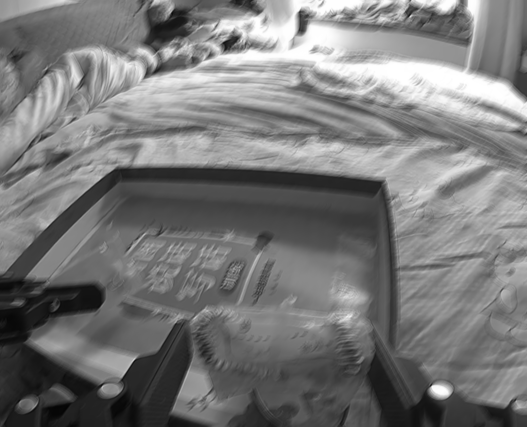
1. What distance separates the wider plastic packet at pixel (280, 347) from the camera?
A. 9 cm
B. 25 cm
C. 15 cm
A.
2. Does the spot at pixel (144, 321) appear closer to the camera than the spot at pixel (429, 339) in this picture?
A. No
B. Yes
A.
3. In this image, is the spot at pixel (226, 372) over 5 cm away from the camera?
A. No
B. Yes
B.
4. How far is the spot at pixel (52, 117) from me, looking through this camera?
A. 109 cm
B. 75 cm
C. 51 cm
B.
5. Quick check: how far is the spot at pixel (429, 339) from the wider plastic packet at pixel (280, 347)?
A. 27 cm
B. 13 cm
B.
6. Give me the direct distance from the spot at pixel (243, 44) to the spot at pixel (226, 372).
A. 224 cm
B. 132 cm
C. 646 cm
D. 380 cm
A.
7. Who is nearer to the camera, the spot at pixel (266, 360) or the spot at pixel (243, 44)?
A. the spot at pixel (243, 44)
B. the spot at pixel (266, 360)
B.
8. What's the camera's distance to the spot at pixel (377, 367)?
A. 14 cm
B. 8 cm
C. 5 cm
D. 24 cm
B.
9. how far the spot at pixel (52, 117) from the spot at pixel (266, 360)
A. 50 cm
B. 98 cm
B.
